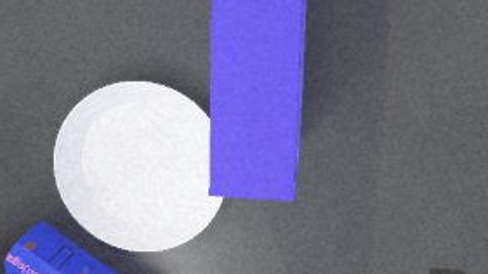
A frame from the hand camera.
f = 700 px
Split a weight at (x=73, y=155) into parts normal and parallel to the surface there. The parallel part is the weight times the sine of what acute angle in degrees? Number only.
37
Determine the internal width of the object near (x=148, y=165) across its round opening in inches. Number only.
5.4
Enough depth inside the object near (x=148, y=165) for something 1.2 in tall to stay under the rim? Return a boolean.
False
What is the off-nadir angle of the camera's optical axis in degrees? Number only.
13
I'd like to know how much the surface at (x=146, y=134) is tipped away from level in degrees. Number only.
0
